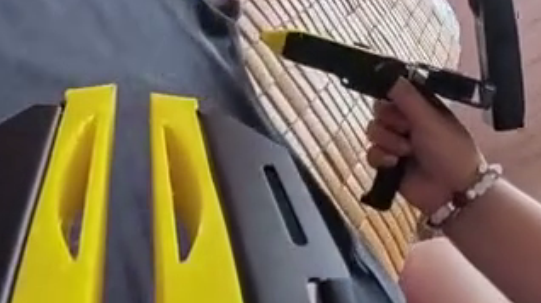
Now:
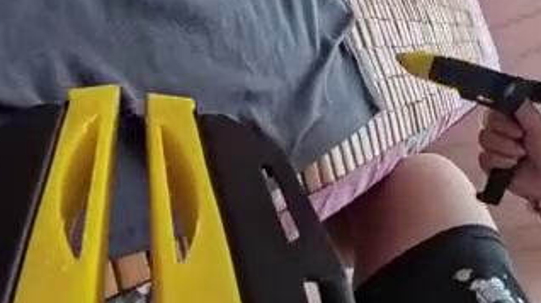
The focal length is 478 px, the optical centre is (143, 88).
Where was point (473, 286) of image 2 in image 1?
out of view
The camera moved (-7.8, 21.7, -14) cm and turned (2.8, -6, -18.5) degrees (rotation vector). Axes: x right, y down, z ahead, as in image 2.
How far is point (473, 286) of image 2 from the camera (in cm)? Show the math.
In image 1: out of view, so can't triangulate
Estimated depth ≈ 37.2 cm
